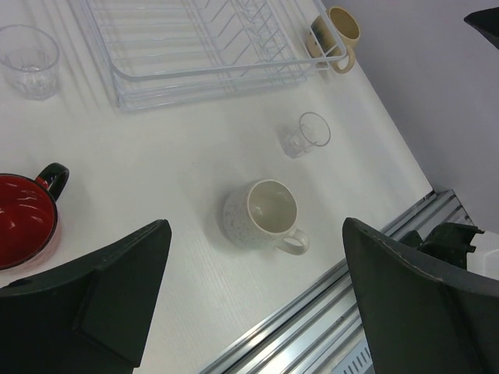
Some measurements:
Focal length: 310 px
1. If a bug swapped left and right in a detector, which object would it wrongly call the right one, the white speckled mug seen at x=260, y=210 or the red mug seen at x=30, y=226?
1) the white speckled mug 2) the red mug
2)
2. Would the left-right distance between the white speckled mug seen at x=260, y=210 and the red mug seen at x=30, y=226 start shrinking if the white speckled mug seen at x=260, y=210 rolled toward the right of the picture?
1) yes 2) no
2)
